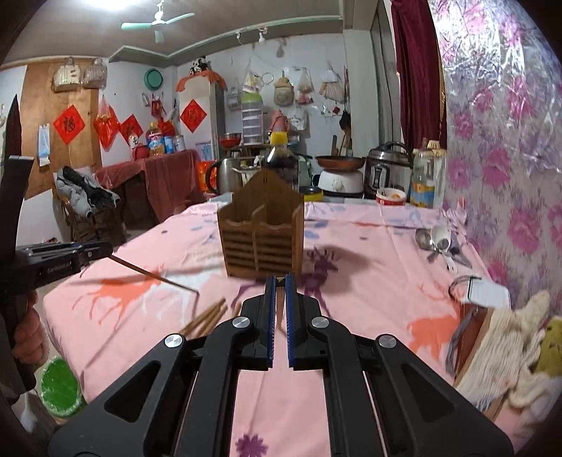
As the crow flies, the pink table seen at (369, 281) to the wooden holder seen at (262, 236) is 0.21m.
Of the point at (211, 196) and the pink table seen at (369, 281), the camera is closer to the pink table seen at (369, 281).
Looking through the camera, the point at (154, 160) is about 1.59m away.
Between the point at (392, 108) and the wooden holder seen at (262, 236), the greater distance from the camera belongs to the point at (392, 108).
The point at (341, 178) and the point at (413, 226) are 0.45m apart.
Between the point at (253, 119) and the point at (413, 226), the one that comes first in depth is the point at (413, 226).
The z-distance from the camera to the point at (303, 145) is 2.50m.
